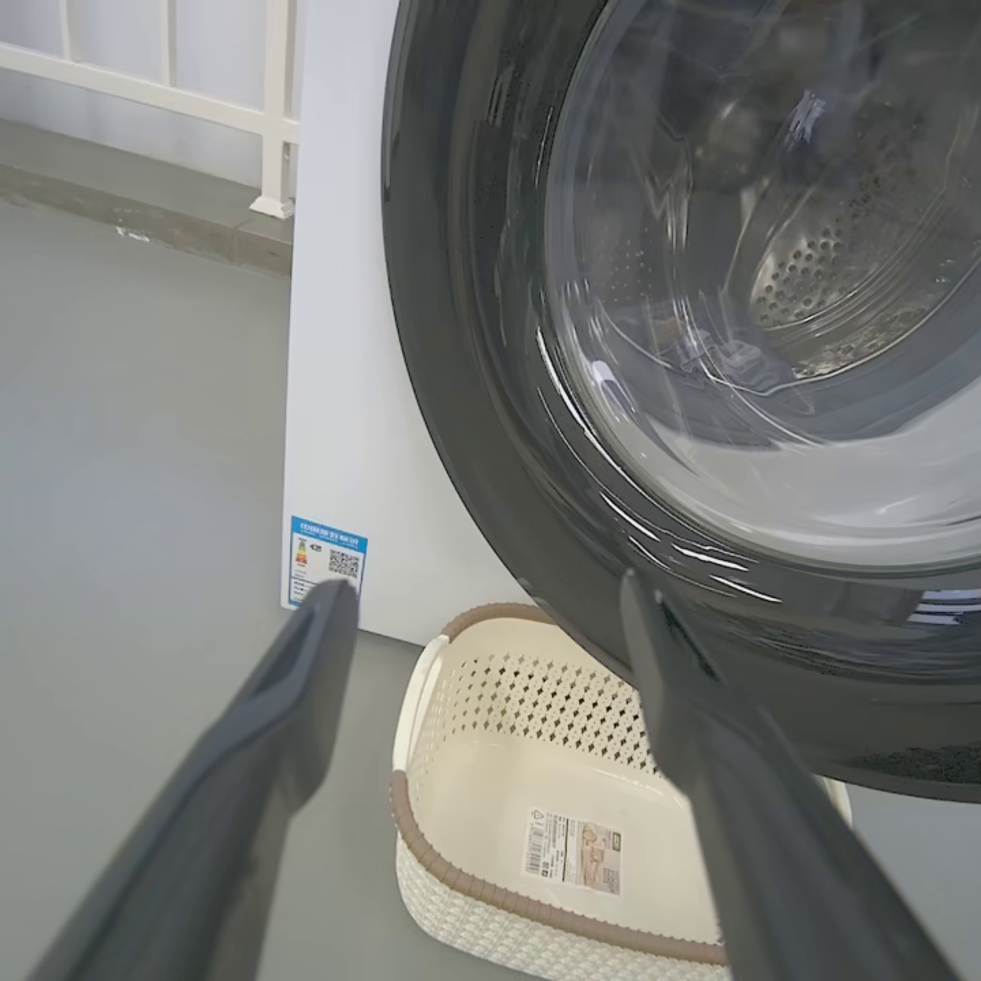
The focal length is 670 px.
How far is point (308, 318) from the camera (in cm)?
42.8
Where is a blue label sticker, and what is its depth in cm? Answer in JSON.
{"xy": [324, 547], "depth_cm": 54.5}
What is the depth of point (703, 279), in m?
0.415
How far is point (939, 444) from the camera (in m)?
0.428
